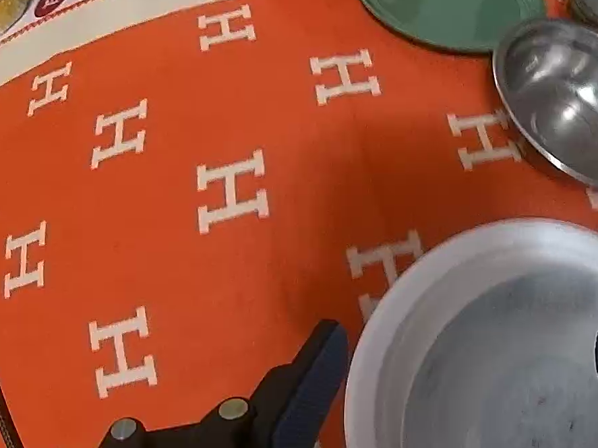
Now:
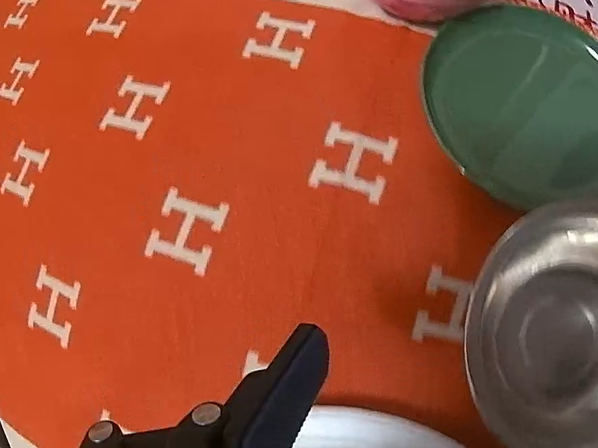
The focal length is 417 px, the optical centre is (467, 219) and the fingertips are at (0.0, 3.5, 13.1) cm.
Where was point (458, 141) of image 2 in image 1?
[412, 30]
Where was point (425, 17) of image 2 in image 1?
out of view
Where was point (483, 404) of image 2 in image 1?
[560, 164]
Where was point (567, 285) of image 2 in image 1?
[545, 91]
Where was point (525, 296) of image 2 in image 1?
[524, 106]
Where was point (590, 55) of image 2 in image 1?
out of view
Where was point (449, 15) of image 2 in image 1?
out of view
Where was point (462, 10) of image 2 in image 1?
out of view
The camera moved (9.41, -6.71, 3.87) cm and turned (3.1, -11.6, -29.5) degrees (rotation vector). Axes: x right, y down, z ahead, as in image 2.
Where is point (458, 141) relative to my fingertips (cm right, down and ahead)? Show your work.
Same point in image 1: (412, 30)
Lens distortion: noticeable, but triangulation still works here
Without the rotation = (412, 30) rotated by (-3.1, 11.6, 29.5) degrees = (587, 72)
Disparity in x = 587 − 458 = 129 px
Pixels from centre = 587 − 467 = 120 px
Depth = (focal length × move right − pixels from centre × move ahead) ÷ disparity = (417 × 9.41 − 120 × 3.87) ÷ 129 = (3923.97 − 464.4) ÷ 129 = 3459.57 ÷ 129 = 26.8 cm
Right of the camera = (x − centre x) × depth ÷ focal length = (458 − 467) × 26.8 ÷ 417 = -0.6 cm
Down from the camera = (y − centre y) × depth ÷ focal length = (141 − 219) × 26.8 ÷ 417 = -5.0 cm
Offset = (right, down, depth) − fingertips = (-0.6, -5.0, 26.8) − (0.0, 3.5, 13.1) = (-0.6, -8.5, 13.7) cm
Would the fingertips close on that exact spot? no
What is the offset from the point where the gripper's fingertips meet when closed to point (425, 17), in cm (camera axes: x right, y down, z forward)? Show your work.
Same point in image 1: out of view, so can't triangulate
Depth by eye ≈ 26.4 cm
Right of the camera ≈ -2.9 cm
Down from the camera ≈ -14.0 cm
Offset = (right, down, depth) − fingertips = (-2.9, -14.0, 26.4) − (0.0, 3.5, 13.1) = (-2.9, -17.5, 13.3) cm
Would the fingertips close on that exact spot? no
